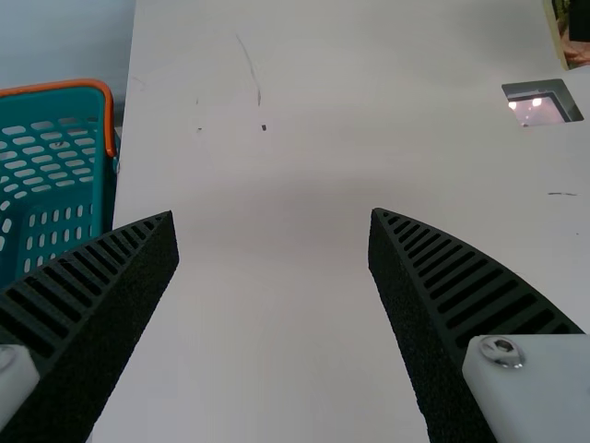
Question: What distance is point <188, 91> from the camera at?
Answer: 342 mm

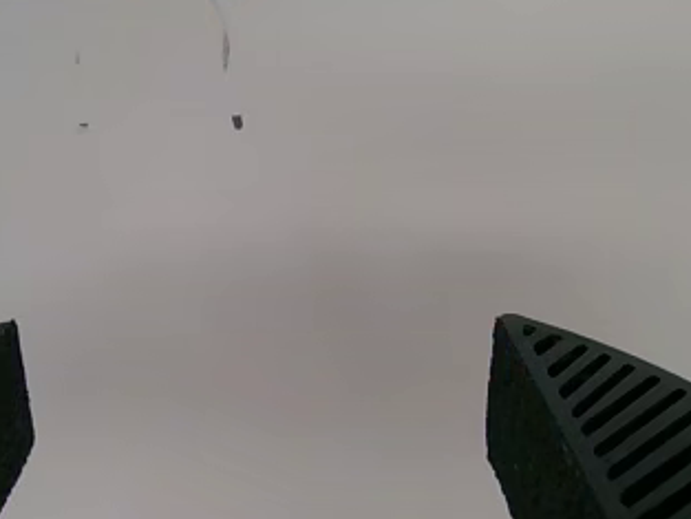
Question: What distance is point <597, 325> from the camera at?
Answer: 293 mm

